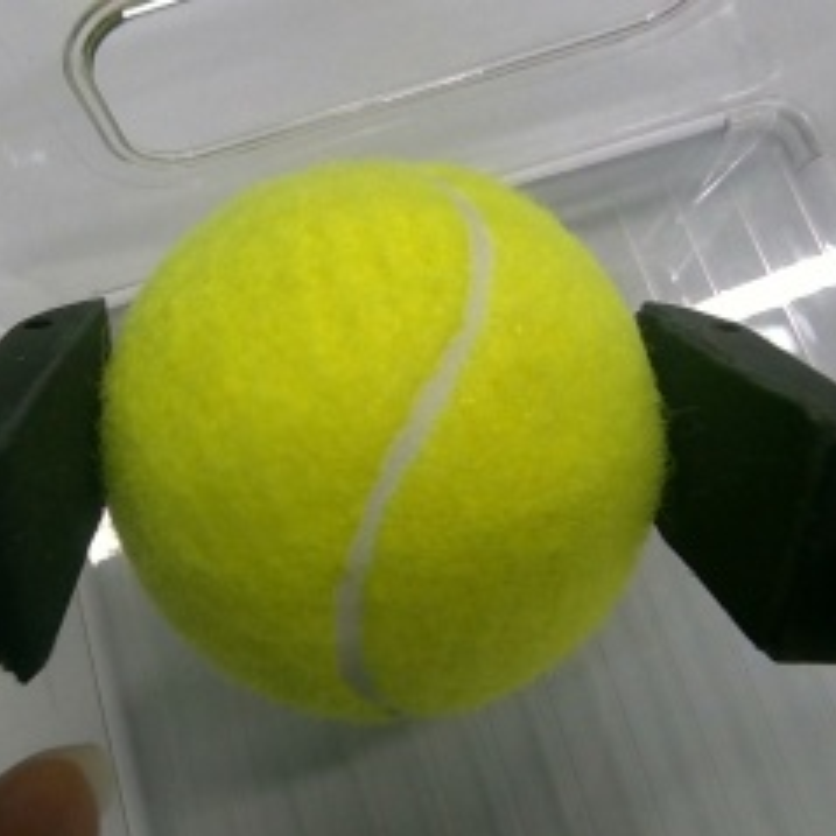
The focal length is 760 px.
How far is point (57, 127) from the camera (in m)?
0.166
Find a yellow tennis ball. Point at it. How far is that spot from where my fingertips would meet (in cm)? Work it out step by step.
Where the fingertips would meet: at (355, 387), depth ≈ 10.8 cm
Yellow tennis ball: at (386, 456), depth ≈ 7.7 cm
Ahead = object depth - fingertip depth = 7.7 - 10.8 = -3.1 cm
Right of the fingertips ≈ 0.2 cm
Down from the fingertips ≈ 0.8 cm
Distance = sqrt(ahead^2 + right^2 + down^2) = sqrt((-3.1)^2 + 0.2^2 + 0.8^2) = 3.2 cm
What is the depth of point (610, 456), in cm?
8.5
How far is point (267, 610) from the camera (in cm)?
8.3
